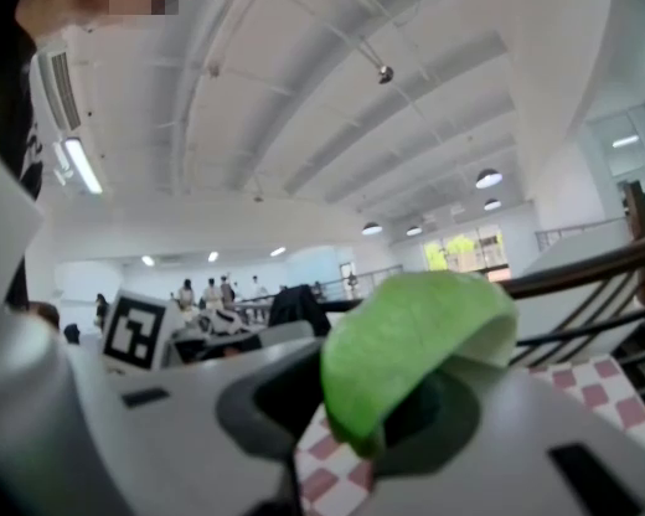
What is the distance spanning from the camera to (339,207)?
5.985m

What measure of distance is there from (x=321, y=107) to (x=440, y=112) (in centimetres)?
231.1

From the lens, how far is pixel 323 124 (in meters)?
2.956

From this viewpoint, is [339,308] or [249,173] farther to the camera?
[249,173]

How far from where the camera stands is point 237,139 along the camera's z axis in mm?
2838

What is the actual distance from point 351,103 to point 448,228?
5367 millimetres

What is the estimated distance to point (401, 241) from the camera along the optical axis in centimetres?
706.1

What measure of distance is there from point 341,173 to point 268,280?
3724mm

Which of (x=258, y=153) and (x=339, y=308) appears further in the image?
(x=258, y=153)

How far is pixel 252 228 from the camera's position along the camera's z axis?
183.00 inches

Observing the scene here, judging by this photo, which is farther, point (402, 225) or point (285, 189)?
point (402, 225)

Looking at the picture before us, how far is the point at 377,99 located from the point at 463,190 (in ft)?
14.896

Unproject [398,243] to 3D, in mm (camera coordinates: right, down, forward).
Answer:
(3087, -573, 7138)

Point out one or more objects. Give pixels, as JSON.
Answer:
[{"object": "vegetable", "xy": [412, 333]}]

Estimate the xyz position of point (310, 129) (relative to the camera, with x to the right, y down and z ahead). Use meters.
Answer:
(-0.270, -2.356, 3.031)

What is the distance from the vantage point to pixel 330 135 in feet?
10.864

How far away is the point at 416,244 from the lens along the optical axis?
6.672 m

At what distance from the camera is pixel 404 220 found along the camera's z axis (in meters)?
6.908
